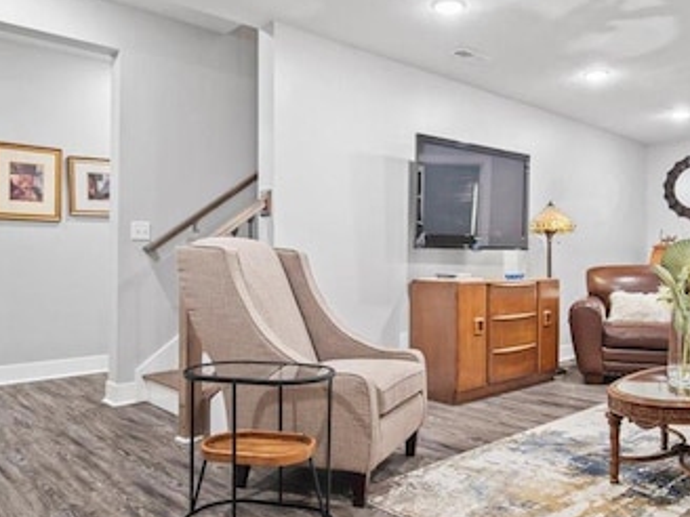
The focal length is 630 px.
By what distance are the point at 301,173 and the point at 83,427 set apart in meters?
1.85

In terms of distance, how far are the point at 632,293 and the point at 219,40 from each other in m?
3.69

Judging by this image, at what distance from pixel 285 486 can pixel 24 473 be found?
1150mm

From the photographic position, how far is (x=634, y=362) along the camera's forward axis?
424 centimetres

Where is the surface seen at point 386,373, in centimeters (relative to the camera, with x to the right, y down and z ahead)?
(18, 47, 261)

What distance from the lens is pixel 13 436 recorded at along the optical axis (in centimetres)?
360

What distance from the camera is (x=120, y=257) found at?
4.38 meters

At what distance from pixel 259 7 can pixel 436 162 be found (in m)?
1.55

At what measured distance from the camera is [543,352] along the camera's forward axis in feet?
14.9

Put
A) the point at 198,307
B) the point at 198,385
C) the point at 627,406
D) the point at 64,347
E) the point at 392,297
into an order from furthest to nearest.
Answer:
the point at 64,347 > the point at 392,297 > the point at 198,385 > the point at 198,307 > the point at 627,406

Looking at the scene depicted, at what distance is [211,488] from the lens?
2.70 m

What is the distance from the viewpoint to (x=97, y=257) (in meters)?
5.67

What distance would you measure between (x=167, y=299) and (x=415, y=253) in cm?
175

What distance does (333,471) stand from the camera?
8.77 ft

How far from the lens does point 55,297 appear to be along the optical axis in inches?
217

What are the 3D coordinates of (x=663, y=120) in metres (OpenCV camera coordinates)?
(3.04, -1.31, 5.64)

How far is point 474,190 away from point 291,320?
218 centimetres

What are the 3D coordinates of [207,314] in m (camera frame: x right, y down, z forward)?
(-0.54, 0.23, 2.68)

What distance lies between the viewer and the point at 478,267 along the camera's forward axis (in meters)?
4.94

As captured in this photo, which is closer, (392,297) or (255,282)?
(255,282)

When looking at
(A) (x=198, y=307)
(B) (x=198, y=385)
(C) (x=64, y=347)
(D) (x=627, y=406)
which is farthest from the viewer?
(C) (x=64, y=347)

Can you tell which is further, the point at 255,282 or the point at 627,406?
the point at 255,282

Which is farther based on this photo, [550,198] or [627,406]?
[550,198]
